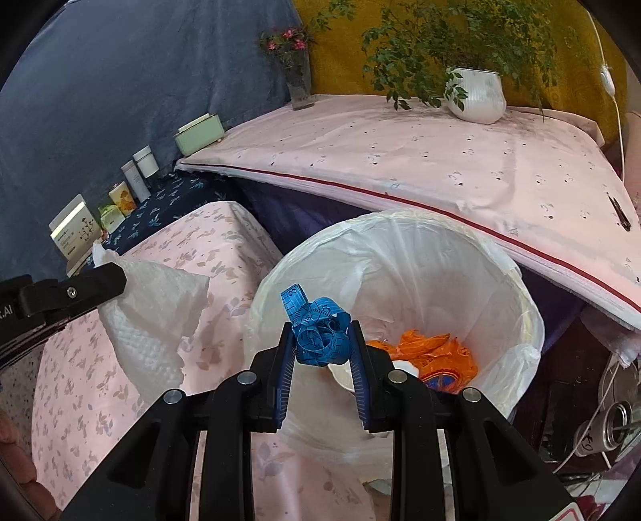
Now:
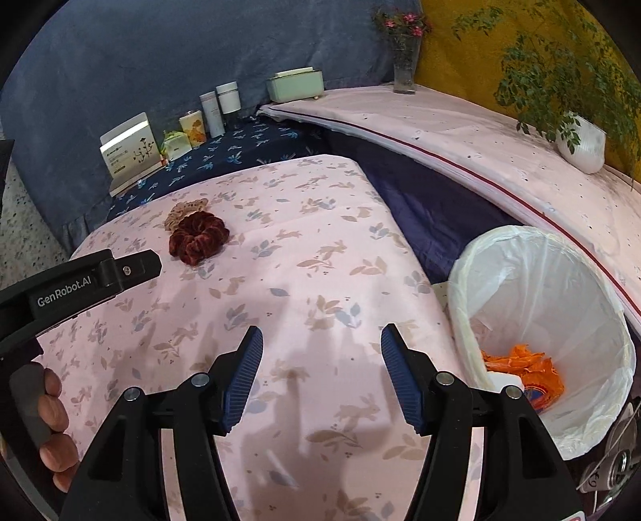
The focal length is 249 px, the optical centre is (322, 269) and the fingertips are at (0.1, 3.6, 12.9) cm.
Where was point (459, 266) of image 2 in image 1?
[262, 286]
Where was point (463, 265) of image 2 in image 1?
[265, 283]
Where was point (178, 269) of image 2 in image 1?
[106, 335]
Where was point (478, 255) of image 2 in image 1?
[295, 266]
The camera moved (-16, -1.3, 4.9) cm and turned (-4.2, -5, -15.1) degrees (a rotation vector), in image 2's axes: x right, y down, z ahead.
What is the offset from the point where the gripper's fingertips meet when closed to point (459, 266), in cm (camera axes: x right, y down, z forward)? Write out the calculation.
In image 1: (262, 286)
Lens distortion: too large to triangulate
Depth by eye ≈ 19.6 cm
Right of the camera ≈ 12.1 cm
Down from the camera ≈ -0.3 cm
From the fingertips = (right, down, depth) − fingertips = (12.1, -0.3, 19.6) − (0.1, 3.6, 12.9) = (12.0, -3.9, 6.7) cm
Would closing now pinch that exact spot? no
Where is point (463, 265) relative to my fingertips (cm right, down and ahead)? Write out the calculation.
In image 1: (265, 283)
Lens distortion: too large to triangulate
Depth by eye ≈ 19.5 cm
Right of the camera ≈ 12.5 cm
Down from the camera ≈ -0.4 cm
From the fingertips = (right, down, depth) − fingertips = (12.5, -0.4, 19.5) − (0.1, 3.6, 12.9) = (12.4, -4.0, 6.6) cm
Would closing now pinch that exact spot? no
